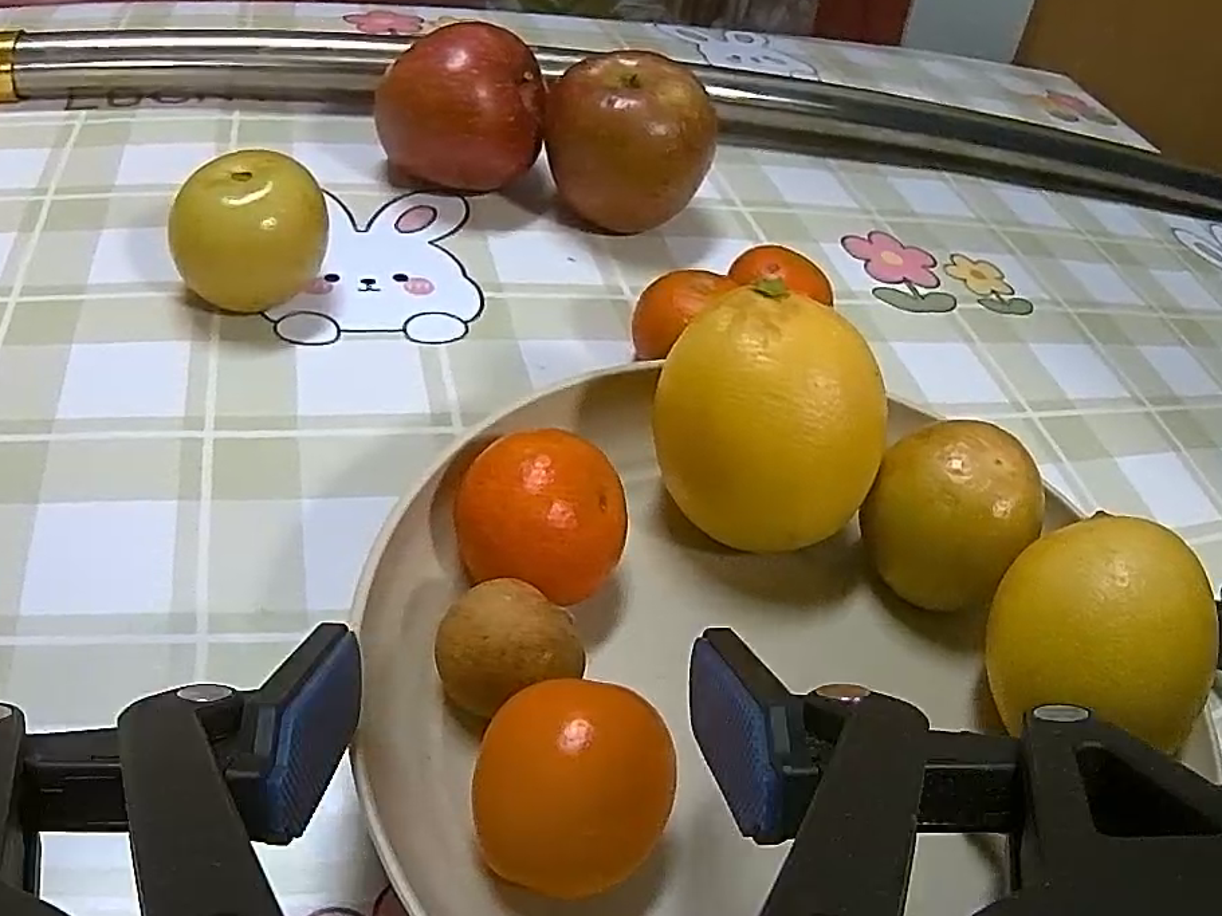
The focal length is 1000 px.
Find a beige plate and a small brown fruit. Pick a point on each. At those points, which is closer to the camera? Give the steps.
Beige plate: pixel (660, 633), depth ≈ 21.3 cm
Small brown fruit: pixel (509, 649), depth ≈ 17.2 cm
Depths: 17.2 < 21.3
Answer: small brown fruit
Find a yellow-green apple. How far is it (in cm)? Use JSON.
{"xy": [247, 231], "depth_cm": 25.7}
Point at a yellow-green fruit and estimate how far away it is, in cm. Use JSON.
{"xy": [951, 515], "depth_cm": 20.5}
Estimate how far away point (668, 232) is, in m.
0.353
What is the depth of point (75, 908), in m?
0.148
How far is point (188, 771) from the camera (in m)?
0.081
